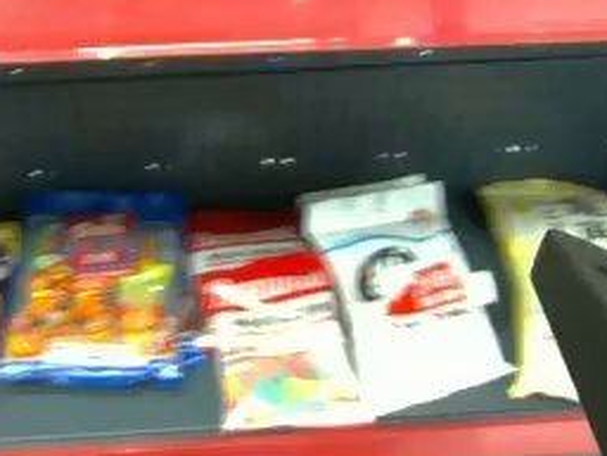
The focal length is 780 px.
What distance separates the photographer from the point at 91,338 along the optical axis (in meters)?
0.651

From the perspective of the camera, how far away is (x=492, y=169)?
0.884 meters

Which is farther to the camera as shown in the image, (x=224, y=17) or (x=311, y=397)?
(x=311, y=397)

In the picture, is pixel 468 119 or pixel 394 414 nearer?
pixel 394 414

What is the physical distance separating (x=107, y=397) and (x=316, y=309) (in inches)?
7.77

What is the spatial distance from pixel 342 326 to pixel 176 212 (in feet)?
0.693

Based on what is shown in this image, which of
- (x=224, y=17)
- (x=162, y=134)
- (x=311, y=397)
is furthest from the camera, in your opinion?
(x=162, y=134)

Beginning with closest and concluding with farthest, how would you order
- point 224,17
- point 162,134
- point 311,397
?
point 224,17, point 311,397, point 162,134

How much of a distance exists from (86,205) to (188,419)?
0.266 m

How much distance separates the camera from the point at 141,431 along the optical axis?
0.620 m

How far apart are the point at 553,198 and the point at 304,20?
0.571 meters

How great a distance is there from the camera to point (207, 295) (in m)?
0.700

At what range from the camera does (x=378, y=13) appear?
15.16 inches

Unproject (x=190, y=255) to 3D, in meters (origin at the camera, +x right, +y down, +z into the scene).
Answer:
(-0.113, 0.028, 0.769)

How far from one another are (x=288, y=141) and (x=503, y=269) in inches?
9.86

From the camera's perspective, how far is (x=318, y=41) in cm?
38.1

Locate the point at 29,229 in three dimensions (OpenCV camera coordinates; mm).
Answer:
(-271, 1, 740)

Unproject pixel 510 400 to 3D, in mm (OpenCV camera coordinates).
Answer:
(176, 150, 697)

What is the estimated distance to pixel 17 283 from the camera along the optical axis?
0.690 m

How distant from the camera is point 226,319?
683mm

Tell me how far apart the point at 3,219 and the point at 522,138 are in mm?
556

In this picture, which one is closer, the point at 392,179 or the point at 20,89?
the point at 20,89

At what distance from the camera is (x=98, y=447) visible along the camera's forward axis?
61.0 cm
